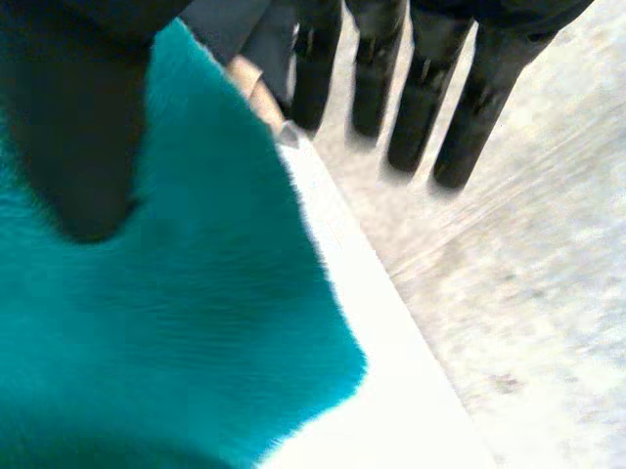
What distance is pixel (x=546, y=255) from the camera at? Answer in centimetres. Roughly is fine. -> 50 cm
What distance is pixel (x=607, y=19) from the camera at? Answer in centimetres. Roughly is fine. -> 51 cm
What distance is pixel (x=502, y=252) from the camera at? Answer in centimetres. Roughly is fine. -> 53 cm
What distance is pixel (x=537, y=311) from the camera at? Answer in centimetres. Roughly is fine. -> 49 cm
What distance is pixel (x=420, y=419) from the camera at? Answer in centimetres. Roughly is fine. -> 41 cm
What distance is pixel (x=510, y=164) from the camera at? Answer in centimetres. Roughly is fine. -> 55 cm
